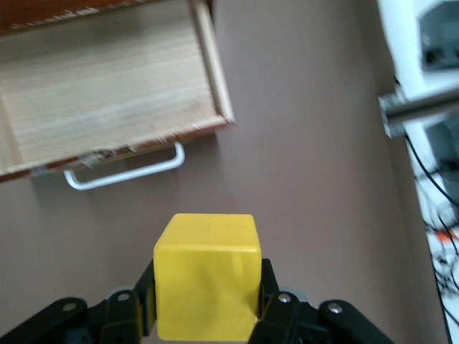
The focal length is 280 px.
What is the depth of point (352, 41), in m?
0.551
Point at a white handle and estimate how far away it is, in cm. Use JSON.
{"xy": [174, 163], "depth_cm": 45.2}
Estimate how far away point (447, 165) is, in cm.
52.2
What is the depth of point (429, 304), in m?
0.592
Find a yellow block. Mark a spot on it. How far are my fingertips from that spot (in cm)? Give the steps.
Where the fingertips would meet: pixel (213, 274), depth ~ 16.4 cm
Yellow block: pixel (206, 254), depth ~ 12.5 cm
Ahead = object depth - fingertip depth = 12.5 - 16.4 = -3.9 cm
Right of the fingertips ~ -0.1 cm
Down from the fingertips ~ -2.3 cm
Total distance = sqrt(ahead**2 + right**2 + down**2) = sqrt((-3.9)**2 + (-0.1)**2 + (-2.3)**2) = 4.5 cm
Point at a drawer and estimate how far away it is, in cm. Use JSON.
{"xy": [123, 82], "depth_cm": 40.4}
